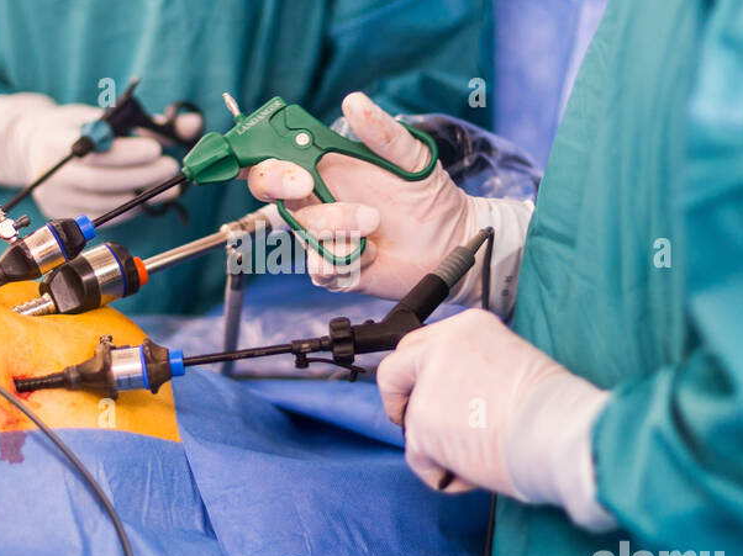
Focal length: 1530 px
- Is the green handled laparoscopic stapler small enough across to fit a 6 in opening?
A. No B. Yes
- B.
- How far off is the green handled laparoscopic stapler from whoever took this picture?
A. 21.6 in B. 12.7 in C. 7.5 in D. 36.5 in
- D.
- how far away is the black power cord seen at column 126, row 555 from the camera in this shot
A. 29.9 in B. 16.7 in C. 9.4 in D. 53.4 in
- A.
